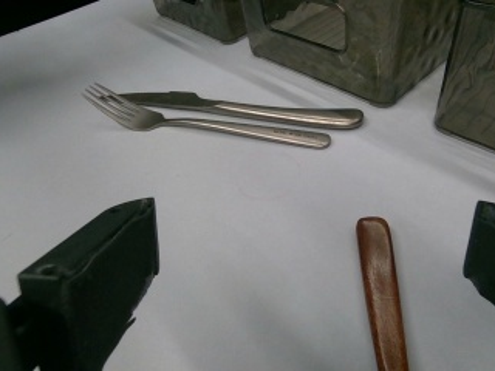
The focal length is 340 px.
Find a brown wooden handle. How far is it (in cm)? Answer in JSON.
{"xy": [373, 234], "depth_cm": 15.9}
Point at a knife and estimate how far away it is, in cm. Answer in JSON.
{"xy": [325, 118], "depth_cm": 22.5}
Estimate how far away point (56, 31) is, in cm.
43.4
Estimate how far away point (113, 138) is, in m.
0.256
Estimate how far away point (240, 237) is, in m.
0.178
